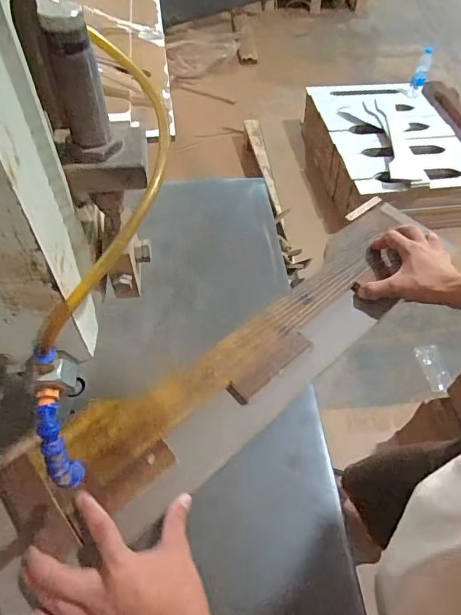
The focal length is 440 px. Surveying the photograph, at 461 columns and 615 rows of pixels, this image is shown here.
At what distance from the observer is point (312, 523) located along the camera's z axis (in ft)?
1.50

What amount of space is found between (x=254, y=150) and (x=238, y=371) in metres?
1.82

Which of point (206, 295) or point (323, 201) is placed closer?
point (206, 295)

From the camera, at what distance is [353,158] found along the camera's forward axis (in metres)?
1.78

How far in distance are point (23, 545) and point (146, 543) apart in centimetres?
11.5

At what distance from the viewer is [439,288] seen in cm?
53.4

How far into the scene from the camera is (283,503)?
468 millimetres

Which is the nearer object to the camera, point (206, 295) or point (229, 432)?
point (229, 432)

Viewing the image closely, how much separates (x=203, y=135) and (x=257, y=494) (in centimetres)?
227.7

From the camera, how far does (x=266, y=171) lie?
2009 mm

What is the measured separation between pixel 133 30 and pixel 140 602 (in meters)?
1.19

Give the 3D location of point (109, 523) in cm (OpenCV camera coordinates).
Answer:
(-11.2, 19.8, 42.0)

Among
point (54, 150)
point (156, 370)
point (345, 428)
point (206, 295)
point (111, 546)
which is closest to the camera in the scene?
point (54, 150)

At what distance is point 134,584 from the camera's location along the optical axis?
0.38 metres

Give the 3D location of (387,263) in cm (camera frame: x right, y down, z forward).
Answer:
(22.7, -6.5, 63.0)

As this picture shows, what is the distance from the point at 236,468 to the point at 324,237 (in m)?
1.40

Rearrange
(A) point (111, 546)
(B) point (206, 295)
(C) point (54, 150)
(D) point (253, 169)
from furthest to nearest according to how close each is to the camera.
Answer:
(D) point (253, 169) → (B) point (206, 295) → (A) point (111, 546) → (C) point (54, 150)

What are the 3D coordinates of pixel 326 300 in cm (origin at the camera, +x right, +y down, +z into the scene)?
(12.9, -1.1, 59.2)

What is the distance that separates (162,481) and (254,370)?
0.519 feet

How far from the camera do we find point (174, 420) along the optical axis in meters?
0.49

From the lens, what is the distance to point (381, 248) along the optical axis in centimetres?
63.4

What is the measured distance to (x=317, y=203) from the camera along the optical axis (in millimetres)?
1785

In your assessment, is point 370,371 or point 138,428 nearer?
point 138,428
